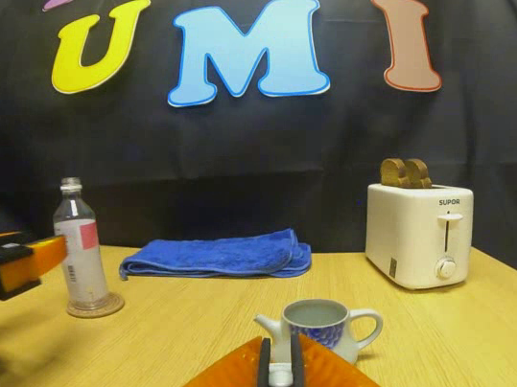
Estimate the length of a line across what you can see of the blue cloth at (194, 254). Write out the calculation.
Physical size ≈ 35.0 cm
Endpoints: (132, 255), (310, 253)
Size in the image = √((310 − 132)² + (255 − 253)²) = 178 px
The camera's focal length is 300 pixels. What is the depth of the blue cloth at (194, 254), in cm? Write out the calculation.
Depth = focal length × physical size / size in the image = 300 × 35.0 / 178 = 59.0 cm
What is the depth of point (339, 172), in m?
0.630
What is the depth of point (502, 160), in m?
0.555
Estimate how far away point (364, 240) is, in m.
0.647
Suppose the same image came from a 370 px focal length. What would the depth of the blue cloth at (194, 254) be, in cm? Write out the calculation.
Depth = focal length × physical size / size in the image = 370 × 35.0 / 178 = 72.8 cm
